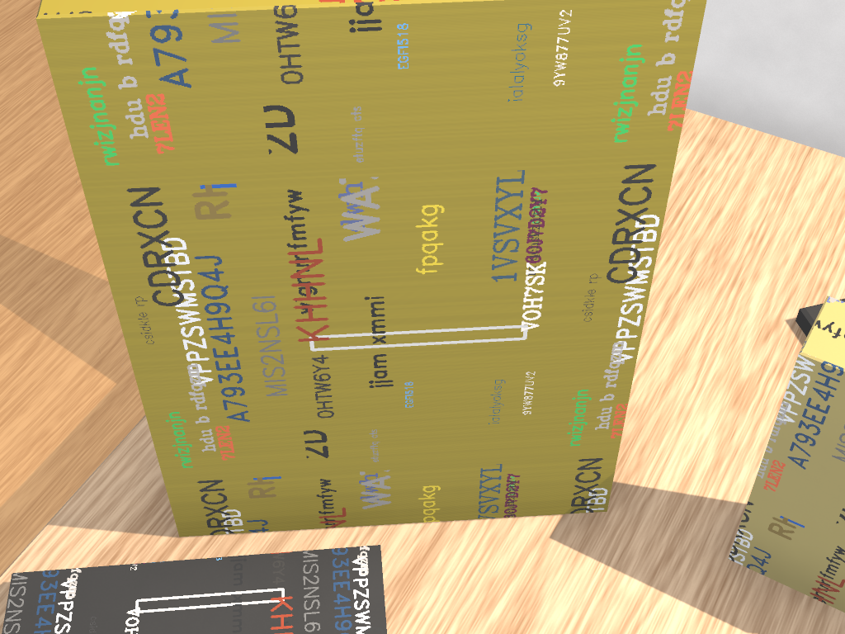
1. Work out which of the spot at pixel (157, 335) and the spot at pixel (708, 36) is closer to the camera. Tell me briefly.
The spot at pixel (157, 335) is nearer.
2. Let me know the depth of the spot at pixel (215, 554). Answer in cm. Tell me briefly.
Somewhere near 57.8 cm.
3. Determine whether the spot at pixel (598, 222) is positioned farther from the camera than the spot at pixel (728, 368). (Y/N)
N.
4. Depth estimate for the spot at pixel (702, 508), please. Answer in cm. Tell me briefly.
About 59.6 cm.
